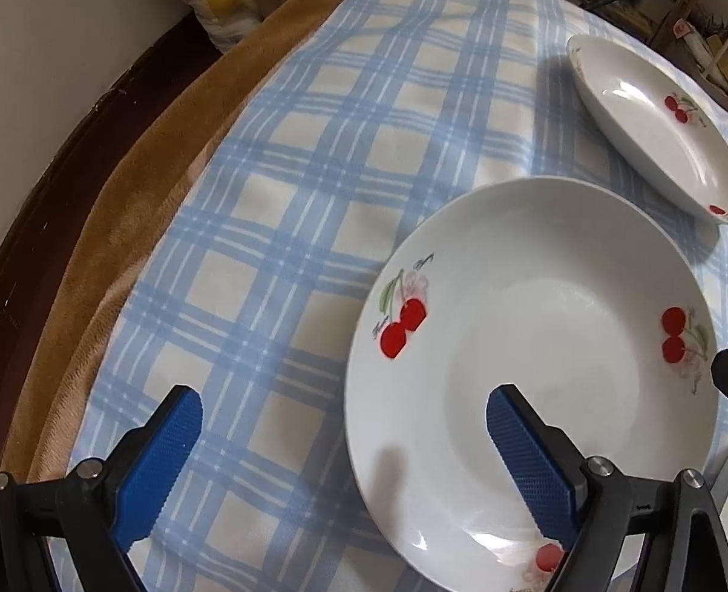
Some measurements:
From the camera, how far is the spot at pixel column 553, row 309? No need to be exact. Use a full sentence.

The distance between the lens and the spot at pixel column 553, row 309 is 16 centimeters.

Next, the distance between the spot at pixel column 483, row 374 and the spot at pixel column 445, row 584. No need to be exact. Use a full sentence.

In the real scene, the spot at pixel column 483, row 374 and the spot at pixel column 445, row 584 are separated by 9 centimeters, point to point.

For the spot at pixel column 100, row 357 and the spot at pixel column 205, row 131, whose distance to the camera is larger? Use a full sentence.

Measured from the camera, the farther of the spot at pixel column 100, row 357 and the spot at pixel column 205, row 131 is the spot at pixel column 205, row 131.

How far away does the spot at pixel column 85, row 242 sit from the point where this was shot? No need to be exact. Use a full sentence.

The spot at pixel column 85, row 242 has a depth from the camera of 27 centimeters.

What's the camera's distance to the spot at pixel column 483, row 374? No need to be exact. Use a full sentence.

The spot at pixel column 483, row 374 sits 15 centimeters from the camera.

